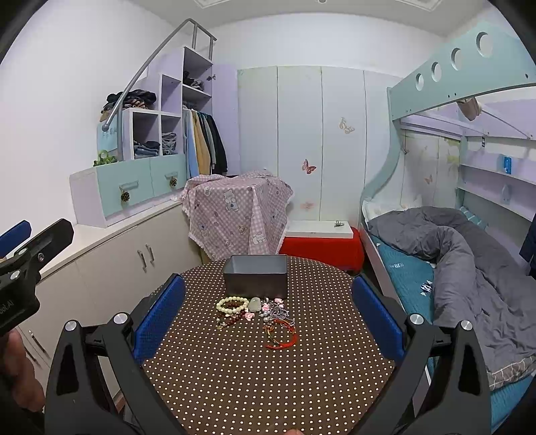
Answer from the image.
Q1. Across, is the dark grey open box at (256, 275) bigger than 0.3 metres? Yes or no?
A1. No

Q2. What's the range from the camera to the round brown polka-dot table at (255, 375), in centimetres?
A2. 26 centimetres

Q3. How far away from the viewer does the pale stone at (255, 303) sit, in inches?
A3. 17 inches

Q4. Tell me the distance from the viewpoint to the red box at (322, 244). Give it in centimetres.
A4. 159 centimetres

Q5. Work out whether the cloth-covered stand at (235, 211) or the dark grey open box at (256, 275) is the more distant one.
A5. The cloth-covered stand

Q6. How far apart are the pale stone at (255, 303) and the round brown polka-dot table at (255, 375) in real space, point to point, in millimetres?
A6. 179 millimetres

